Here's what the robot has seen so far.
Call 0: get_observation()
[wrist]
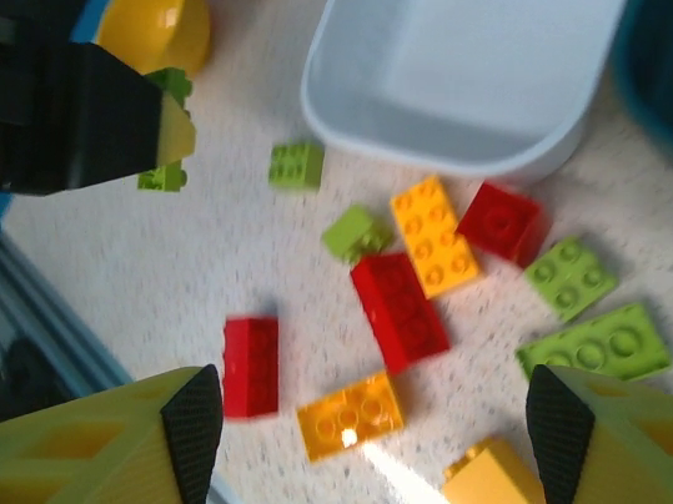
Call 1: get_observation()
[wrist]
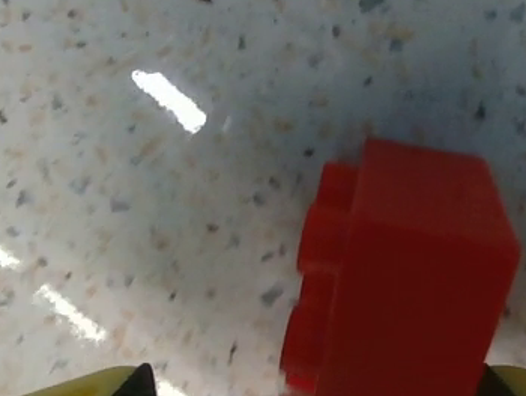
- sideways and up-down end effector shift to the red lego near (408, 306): right by 1 centimetre, then up by 3 centimetres
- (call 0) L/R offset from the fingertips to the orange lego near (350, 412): left by 1 centimetre
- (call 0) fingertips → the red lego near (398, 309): 17 centimetres
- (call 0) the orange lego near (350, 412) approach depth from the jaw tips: 13 centimetres
